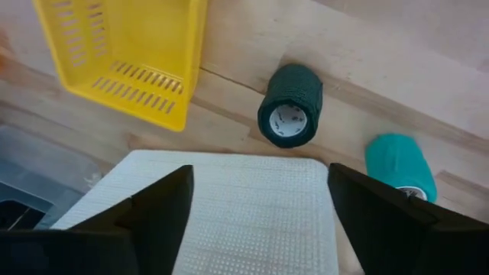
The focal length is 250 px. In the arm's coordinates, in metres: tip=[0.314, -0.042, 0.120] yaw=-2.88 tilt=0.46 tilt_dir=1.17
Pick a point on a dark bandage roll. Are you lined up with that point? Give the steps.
Dark bandage roll: pixel (289, 114)
Where the gripper would land: (294, 85)
Gap right in the picture ≈ 0.000 m
Gap up in the picture ≈ -0.026 m
Picture right, in the arm's axes = (cos(yaw), sin(yaw)) = (cos(-2.88), sin(-2.88)) = (-0.966, -0.259)
Picture up, in the arm's axes = (-sin(yaw), cos(yaw)) = (0.259, -0.966)
Move = gap right × picture right + gap up × picture up = 0.000 × (-0.966, -0.259) + (-0.026) × (0.259, -0.966) = (-0.007, 0.025) m
New position = tip + move = (0.314, -0.042) + (-0.007, 0.025) = (0.307, -0.017) m
Distance to move = √((-0.007)² + 0.025²) = 0.026 m
Lined up (within 0.02 m)? 0.026 ≥ 0.02, so no
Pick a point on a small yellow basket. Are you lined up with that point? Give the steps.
Small yellow basket: pixel (121, 53)
Where the gripper would land: (294, 85)
Gap right in the picture ≈ -0.170 m
Gap up in the picture ≈ -0.011 m, after correcting for the viewing angle (in raw pixels, the point is above the landing spot)
Picture right, in the arm's axes = (cos(yaw), sin(yaw)) = (cos(-2.88), sin(-2.88)) = (-0.966, -0.259)
Picture up, in the arm's axes = (-sin(yaw), cos(yaw)) = (0.259, -0.966)
Move = gap right × picture right + gap up × picture up = -0.170 × (-0.966, -0.259) + (-0.011) × (0.259, -0.966) = (0.161, 0.055) m
New position = tip + move = (0.314, -0.042) + (0.161, 0.055) = (0.475, 0.013) m
Distance to move = √(0.161² + 0.055²) = 0.170 m
Lined up (within 0.02 m)? 0.170 ≥ 0.02, so no
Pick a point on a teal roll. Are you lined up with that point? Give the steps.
Teal roll: pixel (399, 165)
Where the gripper would land: (294, 85)
Gap right in the picture ≈ 0.093 m
Gap up in the picture ≈ -0.064 m
Picture right, in the arm's axes = (cos(yaw), sin(yaw)) = (cos(-2.88), sin(-2.88)) = (-0.966, -0.259)
Picture up, in the arm's axes = (-sin(yaw), cos(yaw)) = (0.259, -0.966)
Move = gap right × picture right + gap up × picture up = 0.093 × (-0.966, -0.259) + (-0.064) × (0.259, -0.966) = (-0.106, 0.038) m
New position = tip + move = (0.314, -0.042) + (-0.106, 0.038) = (0.208, -0.004) m
Distance to move = √((-0.106)² + 0.038²) = 0.113 m
Lined up (within 0.02 m)? 0.113 ≥ 0.02, so no
